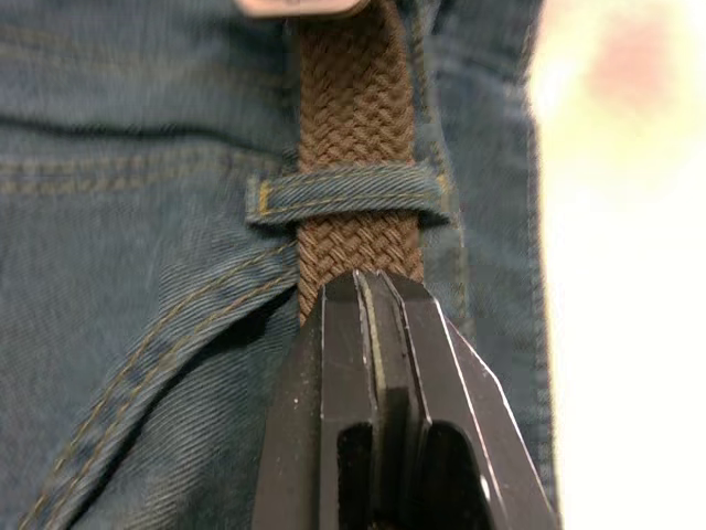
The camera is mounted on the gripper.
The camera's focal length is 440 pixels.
How far from the camera would you say the braided belt at (355,123) is? [inches] Number only.
4.1
At what distance from the camera does the surface at (258,369) appear? [inches] Number only.
3.6
Please give distance of the braided belt at (355,123) from the surface at (408,286). [inches] Number only.
1.8
Hey, which is nearer the camera, the surface at (32,209) or the surface at (184,410)?
surface at (184,410)
Out of the surface at (506,224) and the surface at (408,286), which one is the farther away?
surface at (506,224)
depth of the surface at (46,292)
[inches] Number only.
3.9
Work out how far the surface at (398,28) is from the camera's viewpoint. [inches] Number only.
4.4
